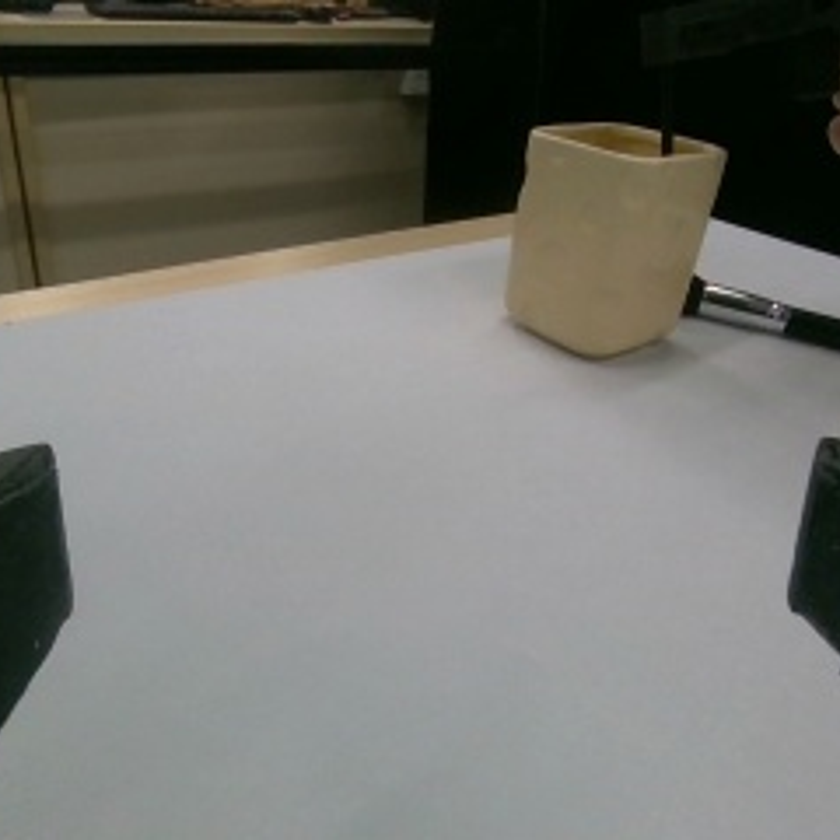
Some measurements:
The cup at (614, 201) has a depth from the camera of 36.5cm.
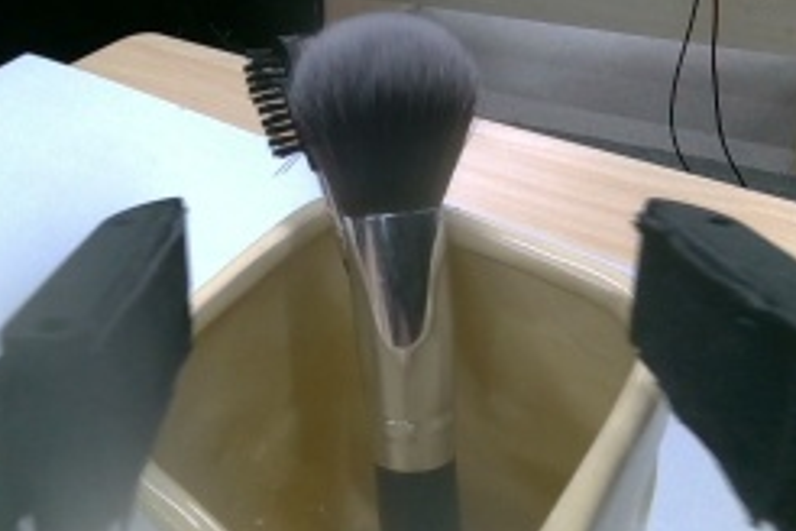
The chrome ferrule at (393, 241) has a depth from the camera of 13.2cm.
